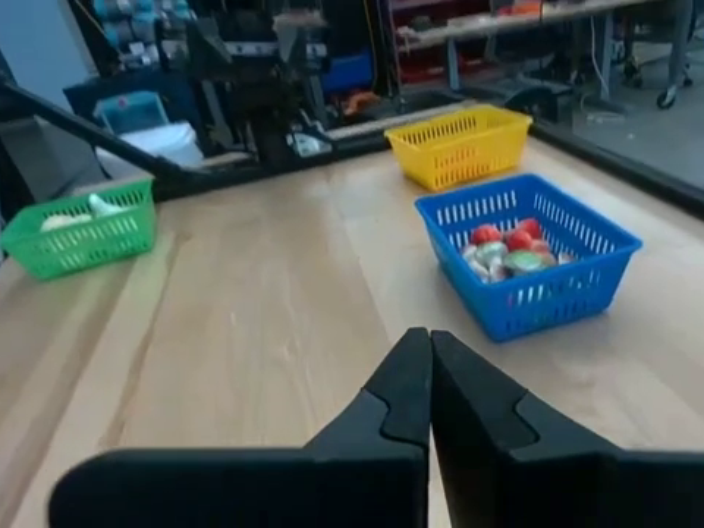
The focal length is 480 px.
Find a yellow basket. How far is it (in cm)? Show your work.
Pixel: (455, 147)
Opposite edges: (398, 164), (527, 128)
Size in pixels = √((527 - 398)² + (164 - 128)²) = 134 px
Real size ≈ 15.9 cm
Depth = focal length × real size / size in pixels = 480 × 15.9 / 134 = 57.0 cm
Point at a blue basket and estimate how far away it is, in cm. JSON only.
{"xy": [543, 299], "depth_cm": 30.4}
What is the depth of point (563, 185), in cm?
52.5
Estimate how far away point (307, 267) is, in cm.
45.9
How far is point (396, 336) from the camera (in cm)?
34.9
